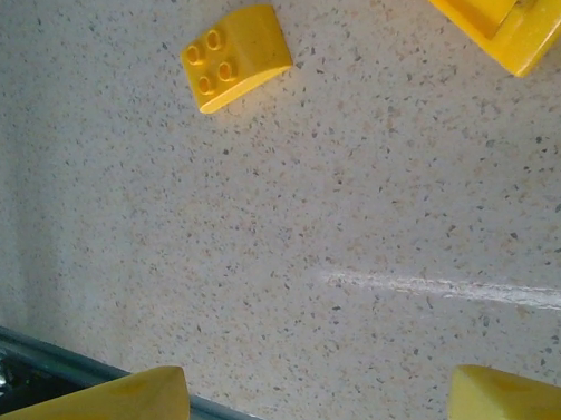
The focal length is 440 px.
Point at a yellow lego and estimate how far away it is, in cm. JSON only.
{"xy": [243, 52], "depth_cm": 20.8}
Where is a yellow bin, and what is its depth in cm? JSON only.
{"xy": [513, 0], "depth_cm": 12.5}
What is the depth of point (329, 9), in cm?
19.9
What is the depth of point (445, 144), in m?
0.188
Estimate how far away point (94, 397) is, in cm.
7.5
